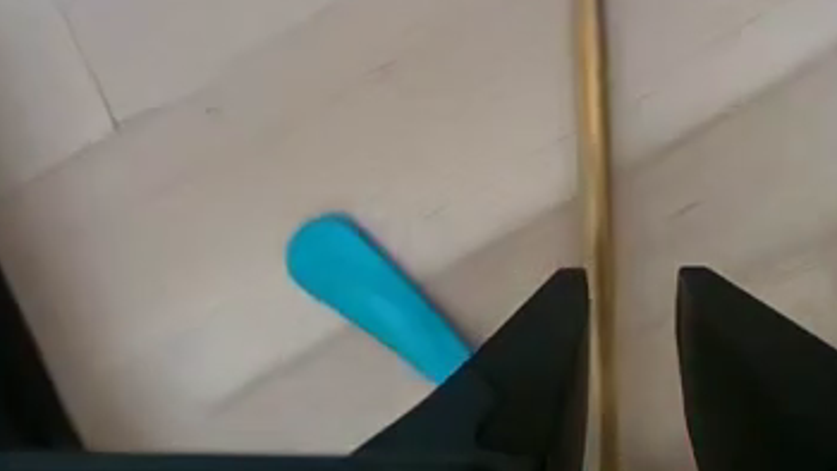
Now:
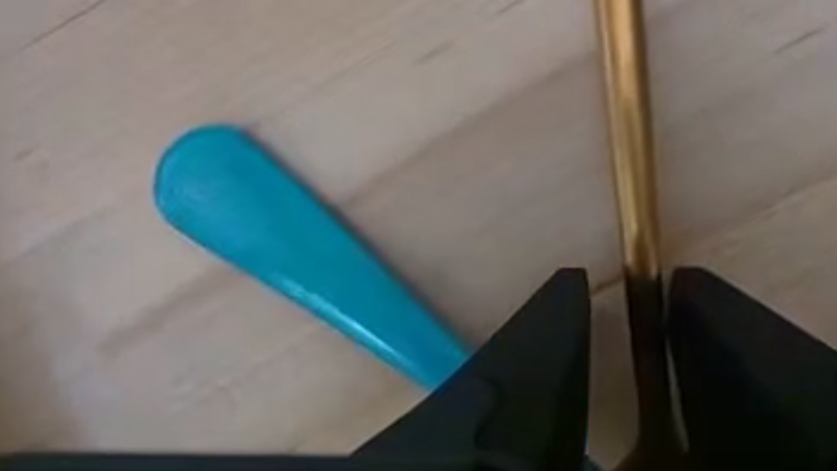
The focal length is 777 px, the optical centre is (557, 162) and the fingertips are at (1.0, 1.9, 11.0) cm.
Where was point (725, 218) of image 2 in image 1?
[649, 325]
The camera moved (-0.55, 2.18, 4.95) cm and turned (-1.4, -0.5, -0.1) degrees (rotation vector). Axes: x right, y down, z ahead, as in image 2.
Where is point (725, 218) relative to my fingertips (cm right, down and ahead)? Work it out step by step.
In image 1: (649, 325)
Lens distortion: small
Corrected for the turn = (649, 325) rotated by (1.4, 0.5, 0.1) degrees = (655, 306)
Disparity in y = 306 − 218 = 88 px
Pixels from centre = 306 − 162 = 144 px
Depth = (focal length × move down − pixels from centre × move ahead) ÷ disparity = (777 × 2.18 − 144 × 4.95) ÷ 88 = (1693.86 − 712.8) ÷ 88 = 981.06 ÷ 88 = 11.1 cm
Right of the camera = (x − centre x) × depth ÷ focal length = (725 − 557) × 11.1 ÷ 777 = 2.4 cm
Down from the camera = (y − centre y) × depth ÷ focal length = (218 − 162) × 11.1 ÷ 777 = 0.8 cm
From the fingertips = (right, down, depth) − fingertips = (2.4, 0.8, 11.1) − (1.0, 1.9, 11.0) = (1.4, -1.1, 0.1) cm
Between the fingers? maybe
